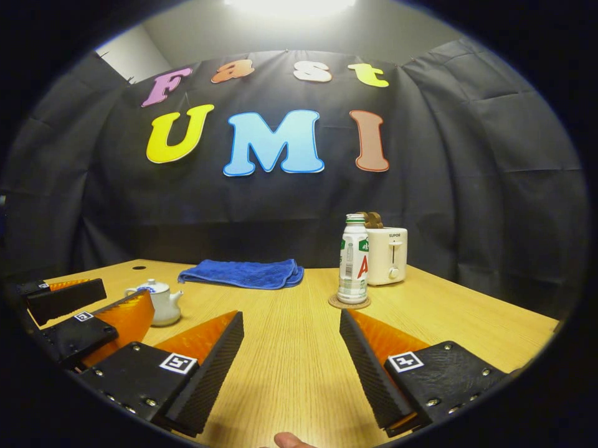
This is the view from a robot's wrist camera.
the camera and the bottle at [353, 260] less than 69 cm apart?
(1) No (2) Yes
2
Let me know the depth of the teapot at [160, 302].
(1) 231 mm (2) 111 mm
1
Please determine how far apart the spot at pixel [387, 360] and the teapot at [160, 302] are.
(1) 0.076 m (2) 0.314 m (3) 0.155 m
2
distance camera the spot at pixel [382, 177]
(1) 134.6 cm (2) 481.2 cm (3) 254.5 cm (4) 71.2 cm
4
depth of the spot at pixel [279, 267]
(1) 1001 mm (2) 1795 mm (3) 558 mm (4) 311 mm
3
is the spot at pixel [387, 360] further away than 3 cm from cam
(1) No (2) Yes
2
